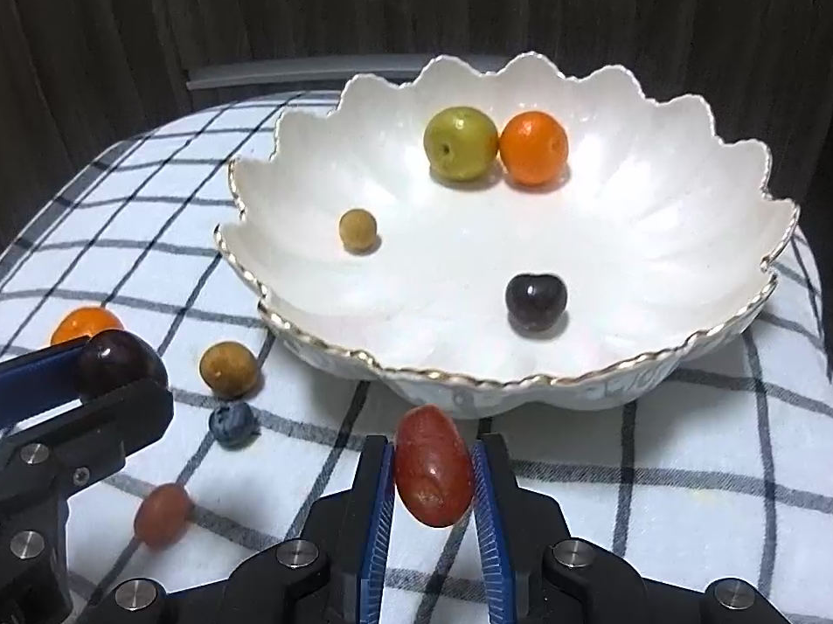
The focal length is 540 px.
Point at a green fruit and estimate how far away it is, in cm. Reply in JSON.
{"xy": [461, 135], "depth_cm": 31.5}
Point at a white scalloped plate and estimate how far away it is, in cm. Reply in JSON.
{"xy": [665, 230], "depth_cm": 28.5}
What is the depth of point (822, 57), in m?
0.531
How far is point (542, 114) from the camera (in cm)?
31.4
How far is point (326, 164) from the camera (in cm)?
32.0
